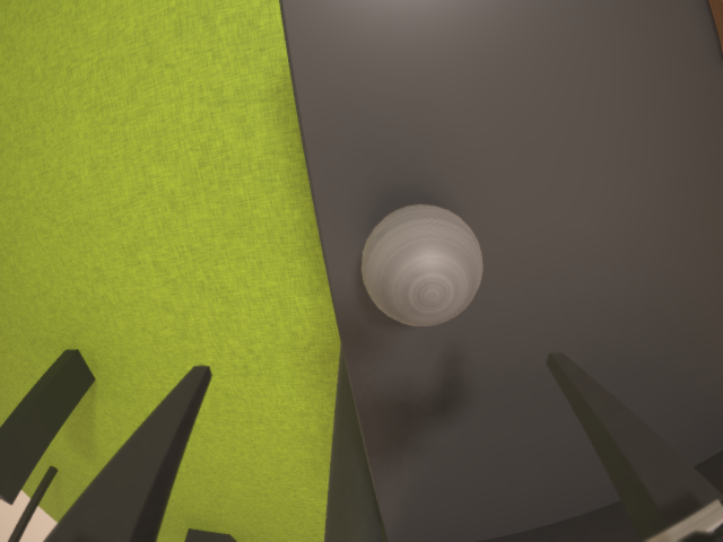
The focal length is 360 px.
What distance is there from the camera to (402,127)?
16.2 cm

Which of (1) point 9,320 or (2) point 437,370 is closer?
(2) point 437,370

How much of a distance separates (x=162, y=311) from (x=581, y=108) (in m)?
1.236

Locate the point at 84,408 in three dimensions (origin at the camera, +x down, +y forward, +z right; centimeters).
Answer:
(68.7, 136.5, -138.7)

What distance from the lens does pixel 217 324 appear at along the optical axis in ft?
3.624

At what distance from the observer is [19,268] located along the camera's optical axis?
40.25 inches

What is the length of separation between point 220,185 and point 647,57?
94.7 cm

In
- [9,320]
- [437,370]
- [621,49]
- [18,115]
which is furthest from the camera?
[9,320]

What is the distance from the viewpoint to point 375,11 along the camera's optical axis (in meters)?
0.138

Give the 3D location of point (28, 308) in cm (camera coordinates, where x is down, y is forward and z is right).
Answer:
(16.4, 110.9, -144.0)

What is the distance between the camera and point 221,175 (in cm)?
89.5

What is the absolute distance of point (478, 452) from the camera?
0.270m

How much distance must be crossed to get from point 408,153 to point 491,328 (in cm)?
11.7

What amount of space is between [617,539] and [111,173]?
54.52 inches

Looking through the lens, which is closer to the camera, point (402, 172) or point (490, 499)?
point (402, 172)

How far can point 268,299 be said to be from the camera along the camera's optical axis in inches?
41.74

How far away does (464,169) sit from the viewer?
6.73 inches
